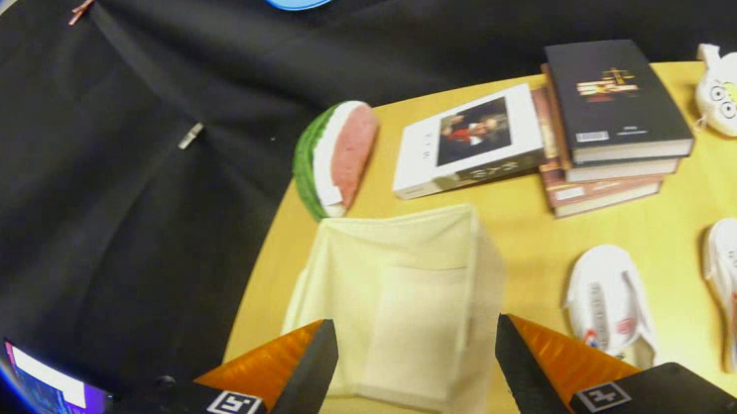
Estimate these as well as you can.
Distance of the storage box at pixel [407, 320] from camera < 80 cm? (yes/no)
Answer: yes
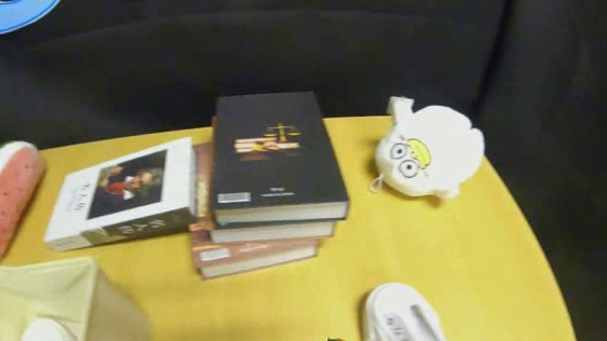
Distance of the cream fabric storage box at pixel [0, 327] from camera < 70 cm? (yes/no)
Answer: yes
